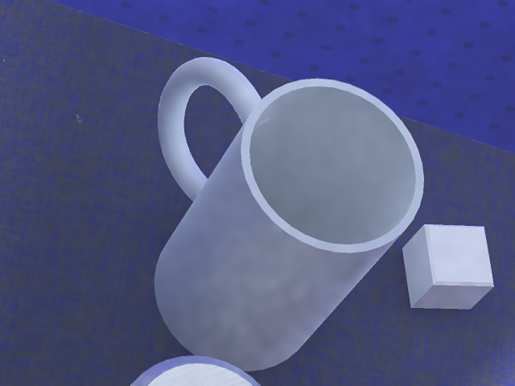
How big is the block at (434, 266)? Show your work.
Physical size ≈ 3.5 cm
Edges: (405, 266), (490, 266)
Apparent size = 490 - 405 = 85 px
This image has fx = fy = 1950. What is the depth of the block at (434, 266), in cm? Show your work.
Depth = focal length * physical size / apparent size = 1950 * 3.5 / 85 = 80.3 cm
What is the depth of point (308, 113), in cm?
68.6
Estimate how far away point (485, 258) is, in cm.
76.2
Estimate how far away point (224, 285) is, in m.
0.69
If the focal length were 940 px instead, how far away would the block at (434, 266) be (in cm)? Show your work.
Depth = focal length * physical size / apparent size = 940 * 3.5 / 85 = 38.7 cm
